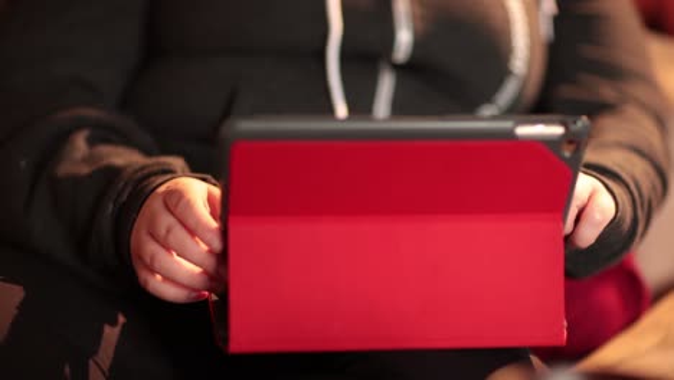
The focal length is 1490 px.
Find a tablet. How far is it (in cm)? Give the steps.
Pixel: (396, 231)
Edge pixels: (226, 245), (563, 219)
Span in pixels = √((563 − 226)² + (245 − 219)²) = 338 px
True span ≈ 23.5 cm
Depth = focal length × true span / span in pixels = 1490 × 23.5 / 338 = 103.6 cm
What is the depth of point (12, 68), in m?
1.36
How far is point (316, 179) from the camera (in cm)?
100.0
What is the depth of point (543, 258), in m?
1.06
